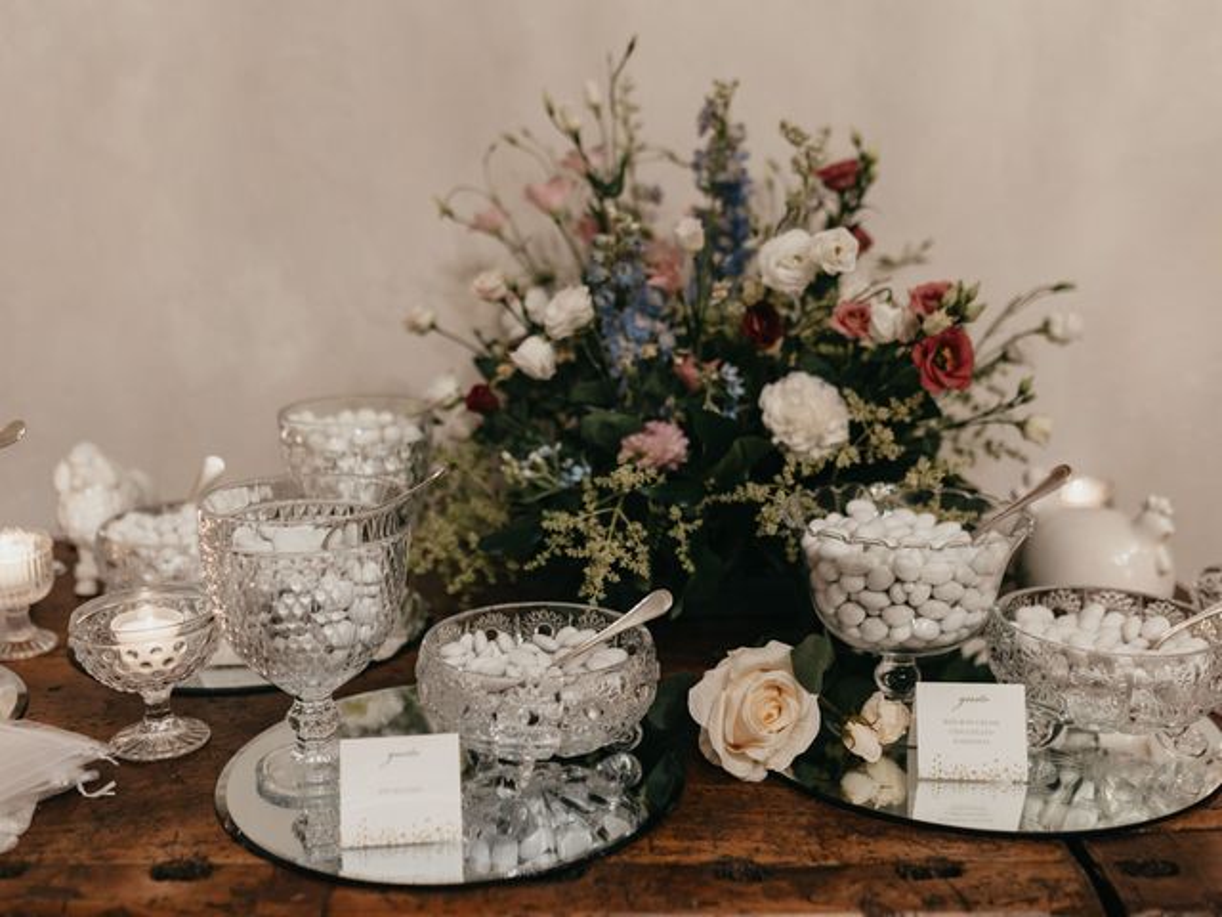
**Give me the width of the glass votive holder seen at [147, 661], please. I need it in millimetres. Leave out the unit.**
89

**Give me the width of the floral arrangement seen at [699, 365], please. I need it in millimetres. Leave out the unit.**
507

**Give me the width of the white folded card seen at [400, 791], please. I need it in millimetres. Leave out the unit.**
76

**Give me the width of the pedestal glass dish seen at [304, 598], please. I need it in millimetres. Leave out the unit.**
126

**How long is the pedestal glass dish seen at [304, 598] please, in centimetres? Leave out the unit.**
21.3

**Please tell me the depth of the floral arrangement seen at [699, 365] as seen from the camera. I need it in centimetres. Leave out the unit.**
151.4

